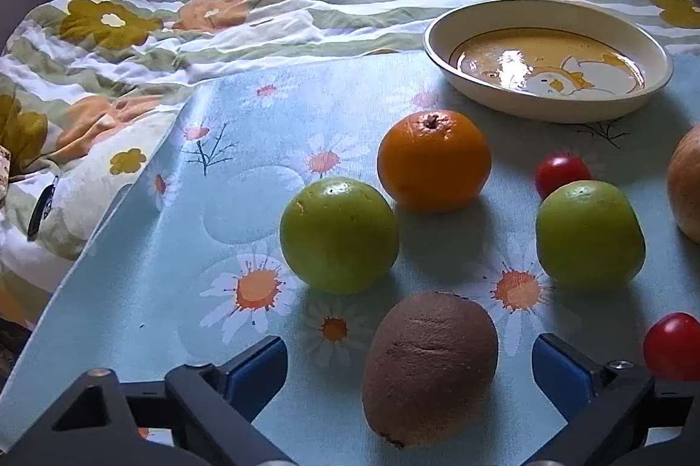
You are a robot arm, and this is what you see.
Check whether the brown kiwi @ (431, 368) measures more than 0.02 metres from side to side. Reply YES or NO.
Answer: YES
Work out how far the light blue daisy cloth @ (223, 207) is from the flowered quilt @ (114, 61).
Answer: about 0.977 metres
